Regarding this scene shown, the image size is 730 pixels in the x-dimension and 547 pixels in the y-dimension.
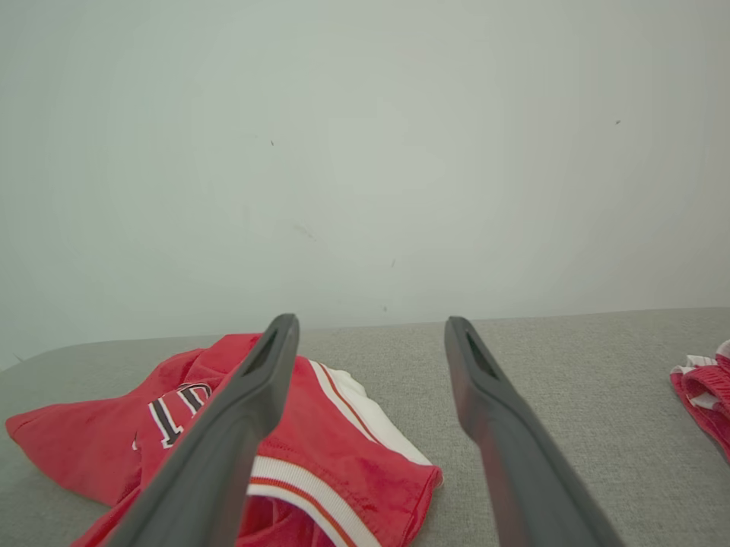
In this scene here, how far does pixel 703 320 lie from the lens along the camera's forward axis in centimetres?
37.2

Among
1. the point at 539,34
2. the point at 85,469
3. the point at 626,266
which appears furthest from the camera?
the point at 626,266

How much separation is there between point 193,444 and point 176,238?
0.77m

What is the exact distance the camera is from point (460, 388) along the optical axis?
8.8 cm

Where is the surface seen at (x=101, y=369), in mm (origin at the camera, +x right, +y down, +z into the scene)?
(-322, 118, 455)

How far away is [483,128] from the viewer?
588mm

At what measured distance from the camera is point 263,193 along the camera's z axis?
2.249ft

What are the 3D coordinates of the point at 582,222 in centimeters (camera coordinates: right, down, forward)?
(36.8, -8.5, 61.7)

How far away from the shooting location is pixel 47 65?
26.02 inches

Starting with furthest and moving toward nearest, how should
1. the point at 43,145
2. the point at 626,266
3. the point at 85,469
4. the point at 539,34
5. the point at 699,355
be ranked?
the point at 43,145 → the point at 626,266 → the point at 539,34 → the point at 699,355 → the point at 85,469

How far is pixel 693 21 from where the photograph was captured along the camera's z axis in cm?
49.1

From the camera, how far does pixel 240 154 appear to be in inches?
26.21

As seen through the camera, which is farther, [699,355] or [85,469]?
[699,355]

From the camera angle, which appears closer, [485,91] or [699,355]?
[699,355]

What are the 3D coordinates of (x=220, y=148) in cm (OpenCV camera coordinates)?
(-25.9, -22.2, 66.8)

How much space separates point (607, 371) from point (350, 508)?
247mm

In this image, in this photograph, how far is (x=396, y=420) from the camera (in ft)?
0.92

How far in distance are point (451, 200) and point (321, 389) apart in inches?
18.12

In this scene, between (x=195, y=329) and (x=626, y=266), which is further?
(x=195, y=329)

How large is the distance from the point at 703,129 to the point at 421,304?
1.736ft

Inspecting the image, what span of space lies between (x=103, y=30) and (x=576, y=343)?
0.85 meters

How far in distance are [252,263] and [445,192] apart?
1.289ft

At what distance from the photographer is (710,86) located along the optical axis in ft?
1.69
